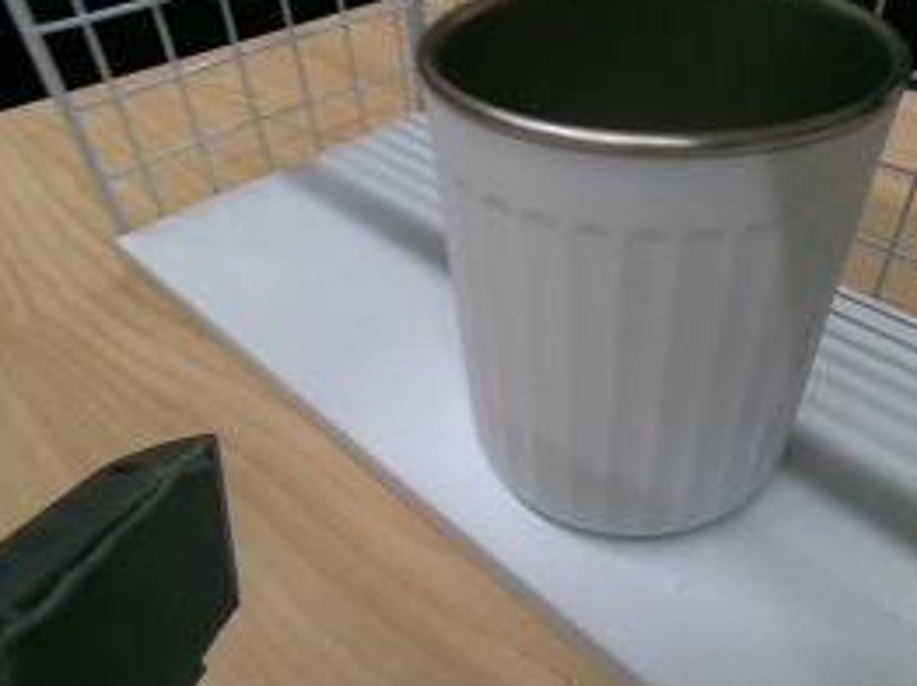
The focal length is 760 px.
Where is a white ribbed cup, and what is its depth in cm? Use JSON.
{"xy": [656, 257], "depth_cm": 12.7}
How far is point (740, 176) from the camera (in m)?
0.12
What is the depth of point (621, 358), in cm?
14.4
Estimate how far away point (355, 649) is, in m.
0.18
